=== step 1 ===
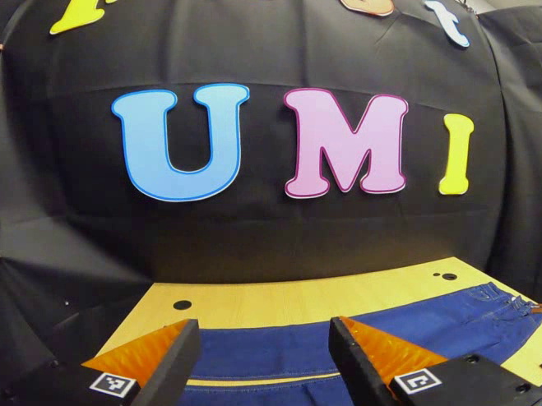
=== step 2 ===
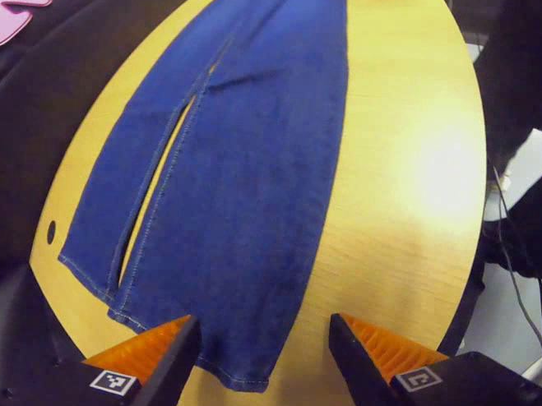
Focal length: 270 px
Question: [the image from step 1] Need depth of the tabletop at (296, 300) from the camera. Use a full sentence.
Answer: The z-distance from the camera to the tabletop at (296, 300) is 24 inches.

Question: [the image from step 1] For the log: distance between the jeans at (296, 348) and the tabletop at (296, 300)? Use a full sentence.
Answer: The segment joining the jeans at (296, 348) and the tabletop at (296, 300) has a length of 7 inches.

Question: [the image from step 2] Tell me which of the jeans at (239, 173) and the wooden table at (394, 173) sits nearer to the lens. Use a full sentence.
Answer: Between the jeans at (239, 173) and the wooden table at (394, 173), the one that comes first in depth is the wooden table.

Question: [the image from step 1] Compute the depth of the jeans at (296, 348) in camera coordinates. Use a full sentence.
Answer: The range from the camera to the jeans at (296, 348) is 17 inches.

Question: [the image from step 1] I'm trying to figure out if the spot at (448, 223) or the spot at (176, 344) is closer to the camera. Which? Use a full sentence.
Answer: Of the spot at (448, 223) and the spot at (176, 344), the shallower in depth is the spot at (176, 344).

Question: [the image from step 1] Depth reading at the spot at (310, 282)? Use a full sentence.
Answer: The depth of the spot at (310, 282) is 27 inches.

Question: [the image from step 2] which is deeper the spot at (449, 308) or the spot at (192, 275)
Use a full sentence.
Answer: Of the spot at (449, 308) and the spot at (192, 275), the one with the larger depth is the spot at (192, 275).

